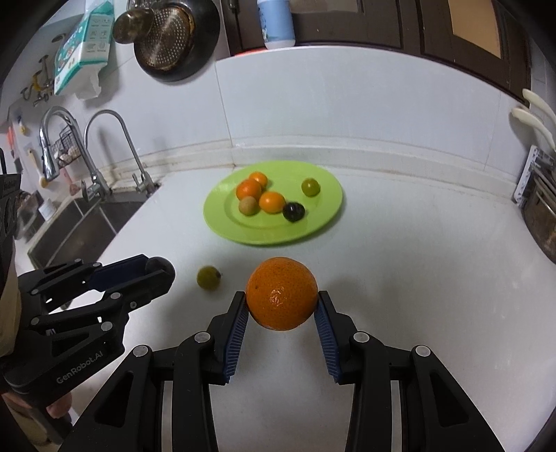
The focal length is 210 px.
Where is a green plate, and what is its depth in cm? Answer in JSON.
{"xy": [319, 223], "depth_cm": 27.2}
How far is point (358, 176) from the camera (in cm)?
37.9
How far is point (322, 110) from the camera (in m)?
0.345
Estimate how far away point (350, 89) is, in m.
0.300
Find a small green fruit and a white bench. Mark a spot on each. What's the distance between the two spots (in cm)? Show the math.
Small green fruit: at (208, 276), depth ≈ 22.7 cm
White bench: at (399, 250), depth ≈ 24.9 cm
Gap across the image ≈ 23.7 cm
Depth gap = 24.9 - 22.7 = 2.2 cm
Total distance = √(gap across the image² + depth gap²) = √(23.7² + 2.2²) = 23.8 cm
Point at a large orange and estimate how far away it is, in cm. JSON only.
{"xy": [282, 293], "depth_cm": 9.8}
